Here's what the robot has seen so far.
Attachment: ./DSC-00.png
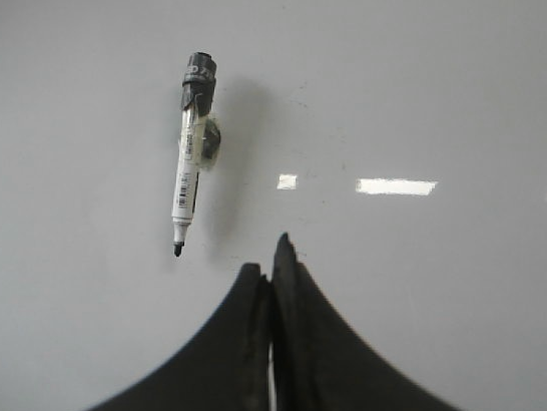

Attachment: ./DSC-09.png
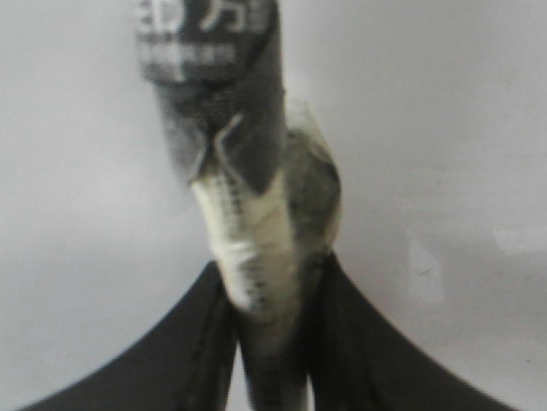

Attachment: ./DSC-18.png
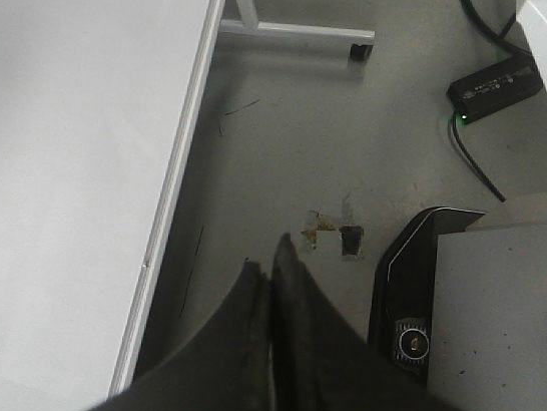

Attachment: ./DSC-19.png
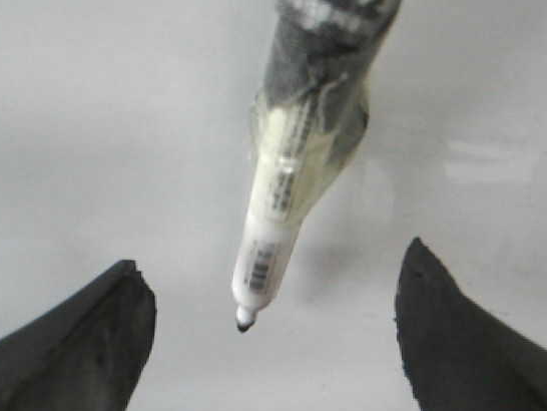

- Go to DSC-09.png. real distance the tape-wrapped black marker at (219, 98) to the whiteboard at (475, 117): 6.2 centimeters
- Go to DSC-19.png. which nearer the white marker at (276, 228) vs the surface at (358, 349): The white marker at (276, 228)
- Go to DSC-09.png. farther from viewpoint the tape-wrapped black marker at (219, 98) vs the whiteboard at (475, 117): The whiteboard
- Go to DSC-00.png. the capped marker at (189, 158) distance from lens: 32.4 centimeters
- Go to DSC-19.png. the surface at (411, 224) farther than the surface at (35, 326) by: 7.5 centimeters
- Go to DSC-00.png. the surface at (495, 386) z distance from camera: 35.8 centimeters
